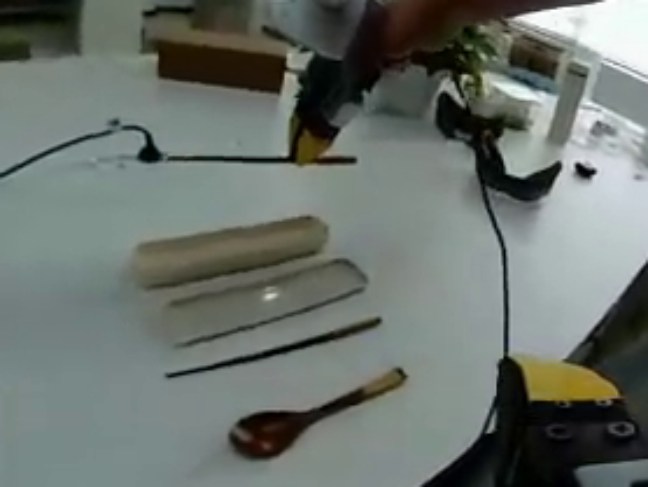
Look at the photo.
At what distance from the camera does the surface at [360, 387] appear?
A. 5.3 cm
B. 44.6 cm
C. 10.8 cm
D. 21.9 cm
B
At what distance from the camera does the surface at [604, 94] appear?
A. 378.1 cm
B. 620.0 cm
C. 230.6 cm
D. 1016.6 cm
C
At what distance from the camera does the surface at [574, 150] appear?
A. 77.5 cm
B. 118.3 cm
B
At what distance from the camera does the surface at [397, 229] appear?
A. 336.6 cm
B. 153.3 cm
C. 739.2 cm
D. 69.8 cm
D
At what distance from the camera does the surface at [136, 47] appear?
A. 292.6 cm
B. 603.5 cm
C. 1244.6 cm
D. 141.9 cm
A
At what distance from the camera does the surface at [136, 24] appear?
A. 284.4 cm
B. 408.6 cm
A
